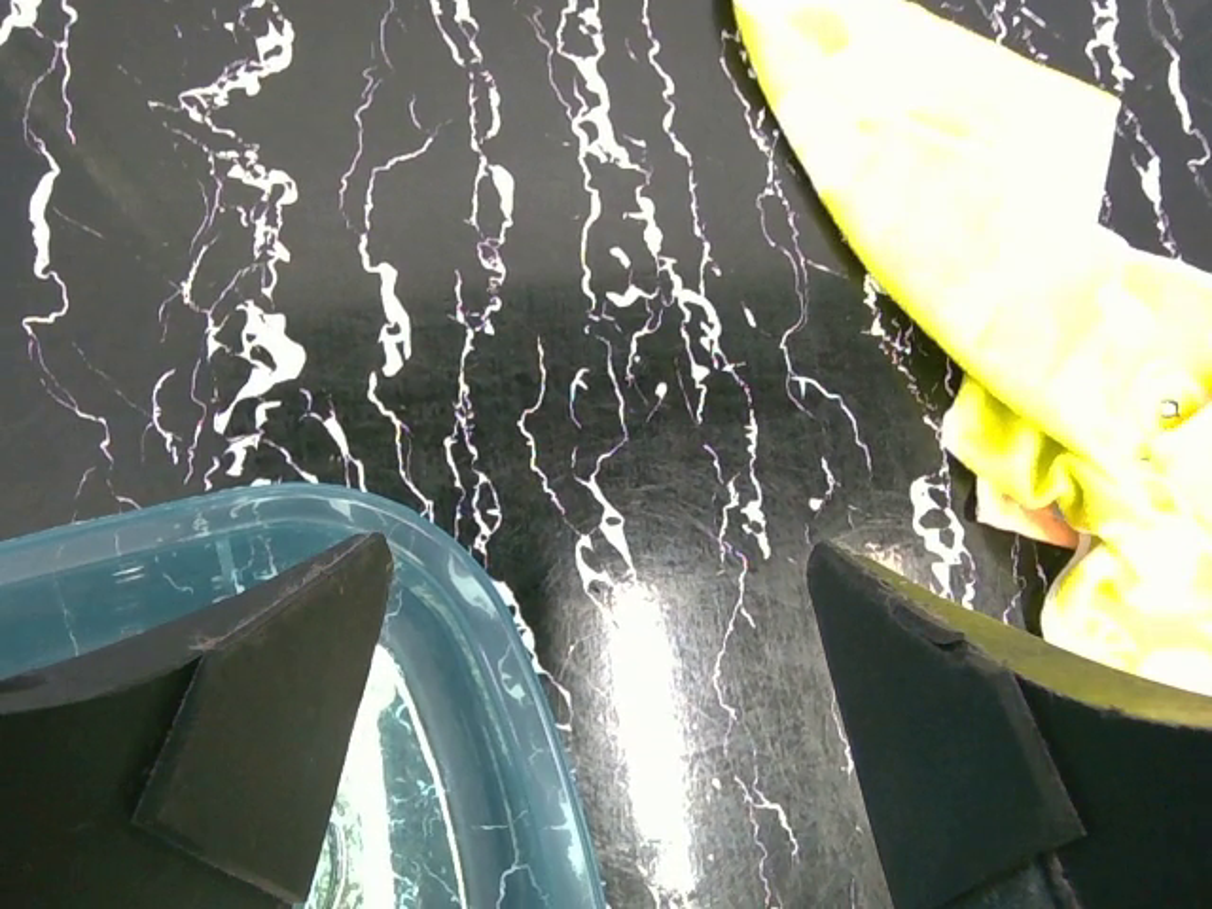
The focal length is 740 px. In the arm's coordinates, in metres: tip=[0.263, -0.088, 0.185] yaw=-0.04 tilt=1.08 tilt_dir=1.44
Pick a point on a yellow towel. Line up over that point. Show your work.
Yellow towel: pixel (953, 156)
Spot straight below the gripper: (533, 590)
Offset right in the picture ≈ 0.204 m
Offset up in the picture ≈ 0.218 m
Picture right, in the arm's axes = (cos(yaw), sin(yaw)) = (cos(-0.04), sin(-0.04)) = (0.999, -0.040)
Picture up, in the arm's axes = (-sin(yaw), cos(yaw)) = (0.040, 0.999)
Move = offset right × picture right + offset up × picture up = 0.204 × (0.999, -0.040) + 0.218 × (0.040, 0.999) = (0.213, 0.210) m
Goal = tip + move = (0.263, -0.088) + (0.213, 0.210) = (0.476, 0.122) m
Distance to move = √(0.213² + 0.210²) = 0.299 m
Lined up already (within 0.02 m)? 0.299 ≥ 0.02, so no
